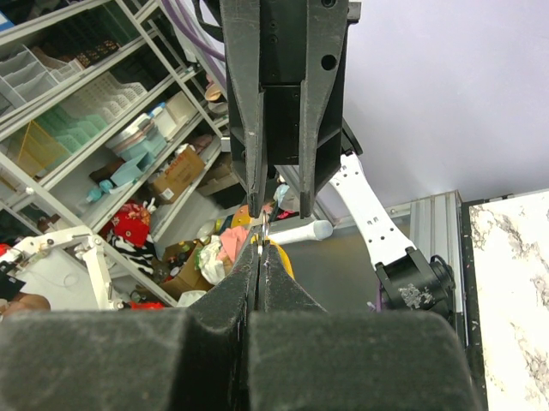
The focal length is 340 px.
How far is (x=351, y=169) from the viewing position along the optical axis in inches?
21.05

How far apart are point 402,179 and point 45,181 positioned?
1.712 metres

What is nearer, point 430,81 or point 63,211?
point 430,81

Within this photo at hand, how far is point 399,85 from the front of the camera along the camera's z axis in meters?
0.576

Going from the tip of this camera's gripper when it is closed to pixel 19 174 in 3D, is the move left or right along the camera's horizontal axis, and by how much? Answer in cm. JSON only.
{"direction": "left", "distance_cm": 120.1}

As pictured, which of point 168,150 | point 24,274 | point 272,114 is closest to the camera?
point 272,114

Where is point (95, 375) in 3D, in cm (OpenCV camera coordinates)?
(-1.6, 1.5, 3.0)

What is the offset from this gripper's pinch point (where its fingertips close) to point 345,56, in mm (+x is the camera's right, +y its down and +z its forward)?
(43, -100, 30)

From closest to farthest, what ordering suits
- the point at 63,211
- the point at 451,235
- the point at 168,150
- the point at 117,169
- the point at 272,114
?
the point at 272,114
the point at 451,235
the point at 63,211
the point at 117,169
the point at 168,150

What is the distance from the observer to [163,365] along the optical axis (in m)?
0.033

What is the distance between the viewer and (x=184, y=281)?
6.740ft

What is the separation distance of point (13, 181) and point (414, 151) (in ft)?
6.948

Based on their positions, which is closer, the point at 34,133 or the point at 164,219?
the point at 34,133

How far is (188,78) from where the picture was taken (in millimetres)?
2557

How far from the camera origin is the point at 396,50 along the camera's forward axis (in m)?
0.540

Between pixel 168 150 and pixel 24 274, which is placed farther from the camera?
pixel 168 150

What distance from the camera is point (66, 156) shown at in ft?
5.914

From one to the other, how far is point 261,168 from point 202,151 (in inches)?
103.00

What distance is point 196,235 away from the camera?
8.894 ft

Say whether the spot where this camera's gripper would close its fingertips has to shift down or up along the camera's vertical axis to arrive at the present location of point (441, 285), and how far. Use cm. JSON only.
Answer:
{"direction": "down", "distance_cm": 8.1}

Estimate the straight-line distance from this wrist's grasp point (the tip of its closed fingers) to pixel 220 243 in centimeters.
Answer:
201.6

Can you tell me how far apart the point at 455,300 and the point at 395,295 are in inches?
6.17

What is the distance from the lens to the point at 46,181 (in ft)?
5.476

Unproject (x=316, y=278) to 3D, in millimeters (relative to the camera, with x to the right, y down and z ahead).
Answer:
(86, 157, 740)

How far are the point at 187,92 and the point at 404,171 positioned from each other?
213.9 centimetres

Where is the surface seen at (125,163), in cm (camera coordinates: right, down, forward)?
(-95.8, -28.1, 212.4)

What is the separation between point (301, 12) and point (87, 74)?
226.9cm
